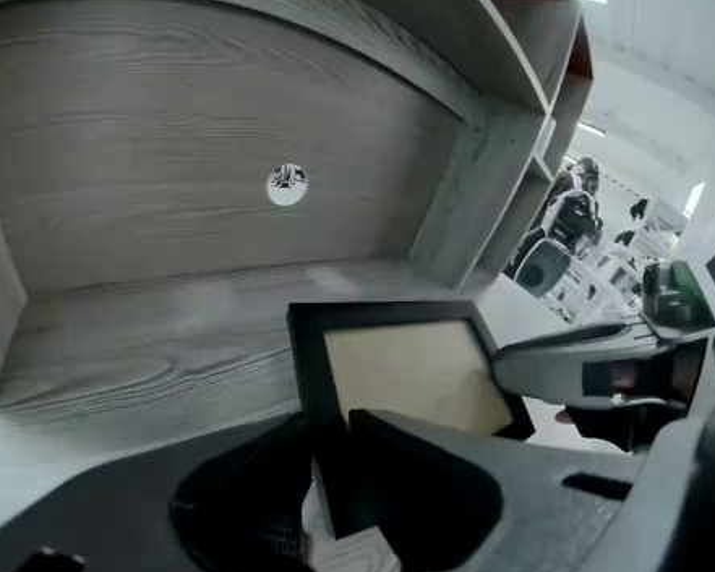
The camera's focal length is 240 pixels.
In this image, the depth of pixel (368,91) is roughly 0.256 m.
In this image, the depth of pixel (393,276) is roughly 0.424 m.
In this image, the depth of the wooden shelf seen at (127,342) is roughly 0.156 m.
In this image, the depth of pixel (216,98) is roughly 0.170 m.
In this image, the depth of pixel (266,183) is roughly 0.257 m.
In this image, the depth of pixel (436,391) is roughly 0.133 m.
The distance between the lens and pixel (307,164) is 0.273 m.
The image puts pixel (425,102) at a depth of 0.313 m.
